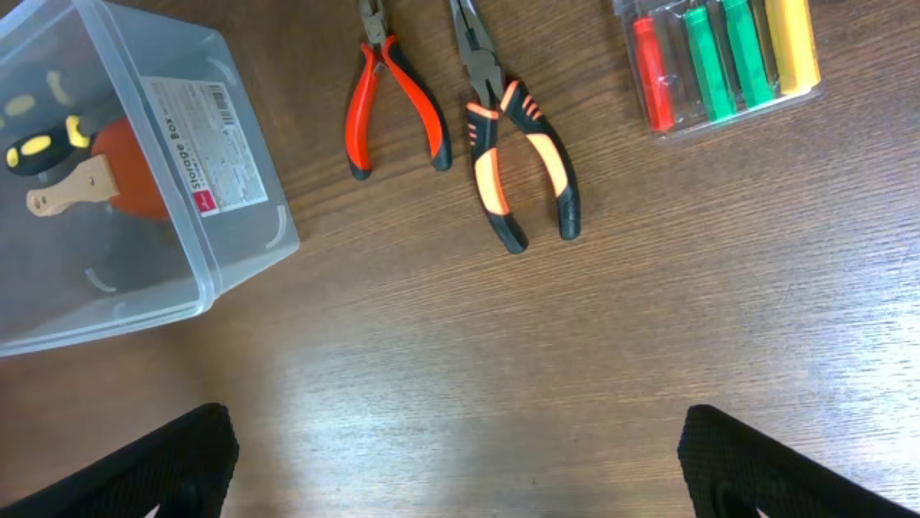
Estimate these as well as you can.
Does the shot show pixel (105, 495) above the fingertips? no
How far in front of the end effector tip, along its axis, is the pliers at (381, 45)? 228 millimeters
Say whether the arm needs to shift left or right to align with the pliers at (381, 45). left
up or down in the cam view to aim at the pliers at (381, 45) up
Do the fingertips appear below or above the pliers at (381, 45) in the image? below
